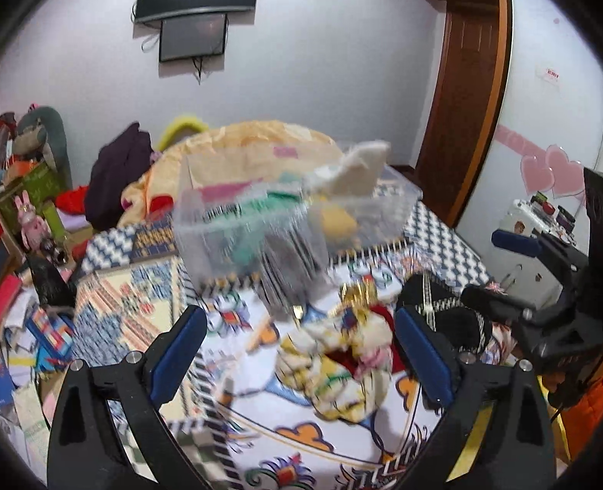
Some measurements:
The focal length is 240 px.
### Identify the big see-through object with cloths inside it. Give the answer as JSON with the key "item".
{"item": "clear plastic bin"}

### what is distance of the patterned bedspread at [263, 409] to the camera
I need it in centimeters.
The depth is 14.0cm.

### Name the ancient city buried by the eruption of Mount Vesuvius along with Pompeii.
Herculaneum

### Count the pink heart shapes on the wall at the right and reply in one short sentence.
There are two pink hearts on the wall.

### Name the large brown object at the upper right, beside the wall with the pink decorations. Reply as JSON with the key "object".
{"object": "door"}

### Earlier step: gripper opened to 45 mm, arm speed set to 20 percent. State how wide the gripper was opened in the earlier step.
45 mm

